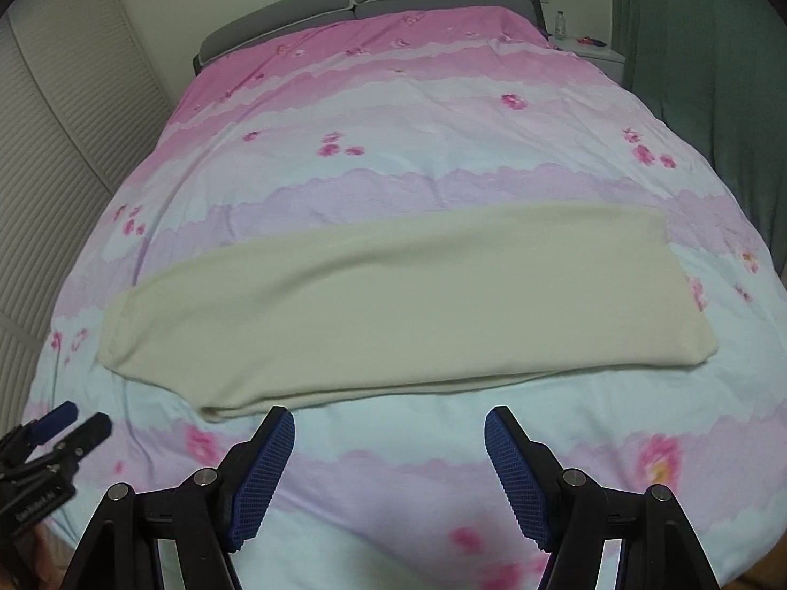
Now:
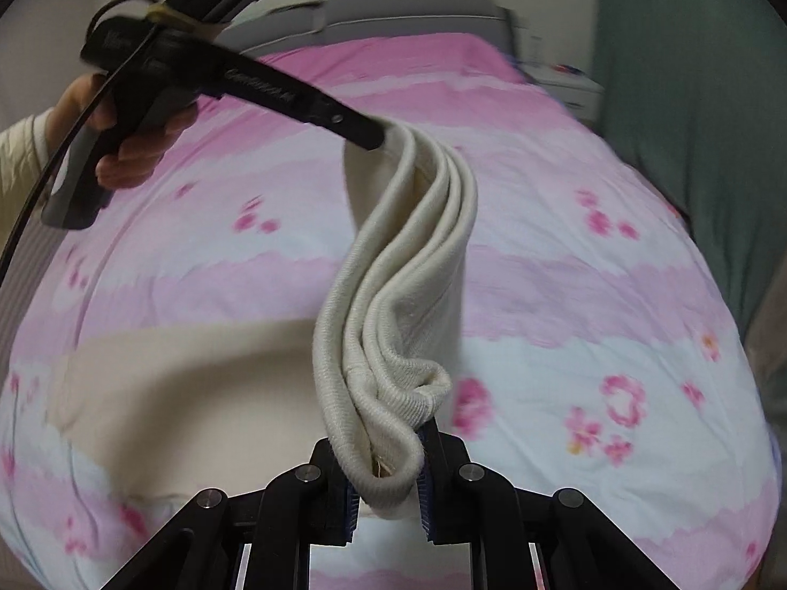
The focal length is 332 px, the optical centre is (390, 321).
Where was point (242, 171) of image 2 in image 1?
[311, 117]
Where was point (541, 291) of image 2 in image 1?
[608, 202]
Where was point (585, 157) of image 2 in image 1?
[624, 107]
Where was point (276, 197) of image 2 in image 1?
[355, 131]
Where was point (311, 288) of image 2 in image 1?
[407, 197]
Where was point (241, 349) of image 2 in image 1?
[342, 248]
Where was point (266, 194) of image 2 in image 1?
[344, 130]
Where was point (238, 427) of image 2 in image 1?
[346, 316]
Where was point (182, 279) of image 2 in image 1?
[264, 201]
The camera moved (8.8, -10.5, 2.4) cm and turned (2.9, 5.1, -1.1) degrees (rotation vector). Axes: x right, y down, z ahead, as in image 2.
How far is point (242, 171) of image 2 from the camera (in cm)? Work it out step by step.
In image 1: (311, 117)
Lens distortion: too large to triangulate
Depth ≈ 57.8 cm
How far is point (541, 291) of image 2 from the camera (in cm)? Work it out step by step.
In image 1: (608, 202)
Lens distortion: too large to triangulate
Depth ≈ 38.1 cm
